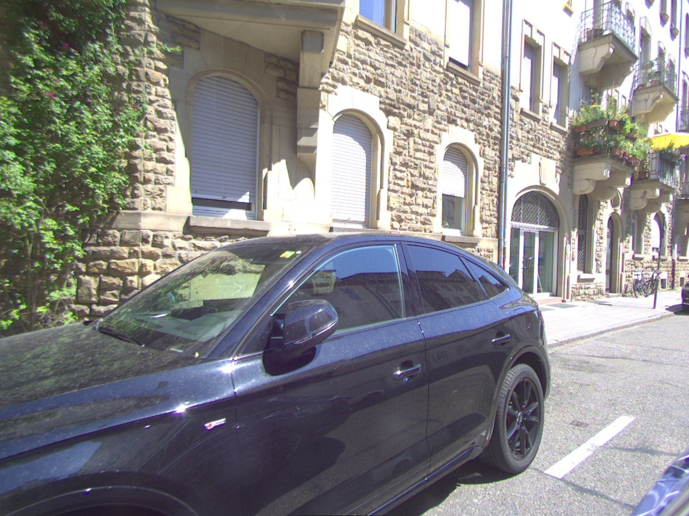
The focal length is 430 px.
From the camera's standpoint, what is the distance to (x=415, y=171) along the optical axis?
8.74m

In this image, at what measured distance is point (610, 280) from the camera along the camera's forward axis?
1708 centimetres

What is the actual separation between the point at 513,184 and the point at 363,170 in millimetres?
5217

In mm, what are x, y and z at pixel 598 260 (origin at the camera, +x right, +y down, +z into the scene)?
(9071, 92, 15359)

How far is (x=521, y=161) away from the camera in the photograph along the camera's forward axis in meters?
11.6

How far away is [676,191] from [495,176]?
42.1ft

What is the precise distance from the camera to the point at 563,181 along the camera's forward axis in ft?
43.6

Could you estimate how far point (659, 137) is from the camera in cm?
1807

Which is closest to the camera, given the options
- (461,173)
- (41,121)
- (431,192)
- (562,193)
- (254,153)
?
(41,121)

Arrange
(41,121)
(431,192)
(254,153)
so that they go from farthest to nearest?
(431,192) → (254,153) → (41,121)

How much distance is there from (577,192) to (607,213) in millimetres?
2755

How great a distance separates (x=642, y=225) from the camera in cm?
1888

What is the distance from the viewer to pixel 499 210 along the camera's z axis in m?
10.9

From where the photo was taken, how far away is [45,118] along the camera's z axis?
467cm

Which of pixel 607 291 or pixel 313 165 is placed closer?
pixel 313 165

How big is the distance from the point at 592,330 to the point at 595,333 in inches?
4.5

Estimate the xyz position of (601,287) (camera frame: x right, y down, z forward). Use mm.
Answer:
(9208, 1029, 15432)

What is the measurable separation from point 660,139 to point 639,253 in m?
4.80

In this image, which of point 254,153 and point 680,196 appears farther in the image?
point 680,196

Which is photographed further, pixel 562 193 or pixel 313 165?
pixel 562 193

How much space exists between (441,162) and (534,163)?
4304 mm

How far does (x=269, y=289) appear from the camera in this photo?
3.40 metres

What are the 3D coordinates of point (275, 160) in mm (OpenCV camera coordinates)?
(-1070, -1463, 6614)
